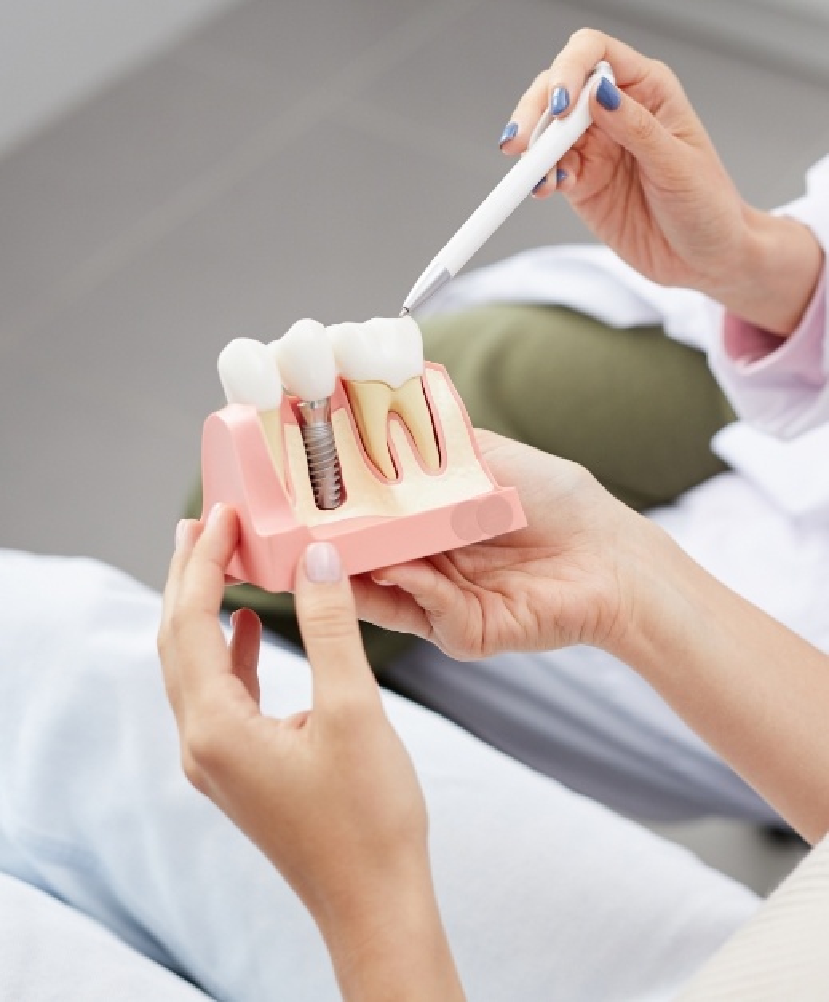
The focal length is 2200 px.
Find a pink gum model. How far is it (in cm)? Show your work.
Pixel: (352, 536)
Opposite edges: (205, 491), (524, 520)
Span in pixels = √((524 - 205)² + (520 - 491)²) = 320 px
Actual span ≈ 9.1 cm
Distance = focal length · actual span / span in pixels = 2200 · 9.1 / 320 = 62.6 cm
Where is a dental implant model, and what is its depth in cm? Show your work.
Pixel: (345, 453)
Opposite edges: (208, 417), (515, 494)
Span in pixels = √((515 - 208)² + (494 - 417)²) = 317 px
Actual span ≈ 9.3 cm
Distance = focal length · actual span / span in pixels = 2200 · 9.3 / 317 = 64.5 cm
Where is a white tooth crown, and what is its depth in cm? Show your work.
Pixel: (379, 350)
Opposite edges: (333, 347), (422, 353)
Span in pixels = √((422 - 333)² + (353 - 347)²) = 89 px
Actual span ≈ 2.7 cm
Distance = focal length · actual span / span in pixels = 2200 · 2.7 / 89 = 66.7 cm
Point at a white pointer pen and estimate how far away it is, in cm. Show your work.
Pixel: (510, 190)
Opposite edges: (401, 315), (612, 72)
Span in pixels = √((612 - 401)² + (315 - 72)²) = 322 px
Actual span ≈ 10.4 cm
Distance = focal length · actual span / span in pixels = 2200 · 10.4 / 322 = 71.1 cm
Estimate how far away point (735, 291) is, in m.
0.86
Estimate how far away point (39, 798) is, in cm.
74.3
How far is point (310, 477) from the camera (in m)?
0.65
